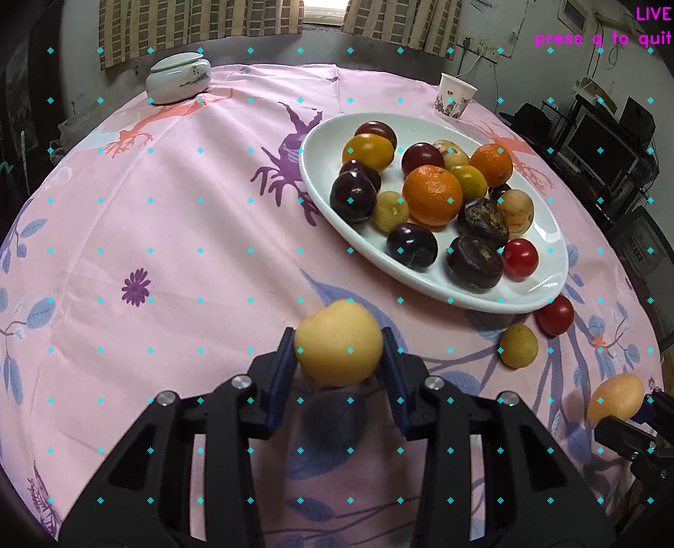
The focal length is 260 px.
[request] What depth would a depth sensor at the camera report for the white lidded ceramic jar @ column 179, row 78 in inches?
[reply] 11.8 inches
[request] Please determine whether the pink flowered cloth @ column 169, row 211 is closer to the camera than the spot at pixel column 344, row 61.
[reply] yes
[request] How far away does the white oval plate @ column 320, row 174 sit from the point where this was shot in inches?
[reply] 7.2 inches
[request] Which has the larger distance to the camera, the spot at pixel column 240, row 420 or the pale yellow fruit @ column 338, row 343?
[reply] the pale yellow fruit @ column 338, row 343
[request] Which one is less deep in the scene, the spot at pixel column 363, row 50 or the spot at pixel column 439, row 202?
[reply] the spot at pixel column 439, row 202
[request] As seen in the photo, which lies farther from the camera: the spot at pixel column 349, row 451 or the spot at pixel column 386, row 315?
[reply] the spot at pixel column 386, row 315
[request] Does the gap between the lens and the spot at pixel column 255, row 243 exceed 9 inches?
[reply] no
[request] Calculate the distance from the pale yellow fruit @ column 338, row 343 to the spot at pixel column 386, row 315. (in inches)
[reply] 2.1 inches
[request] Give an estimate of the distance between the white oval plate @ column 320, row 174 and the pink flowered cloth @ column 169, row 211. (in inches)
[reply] 4.9 inches
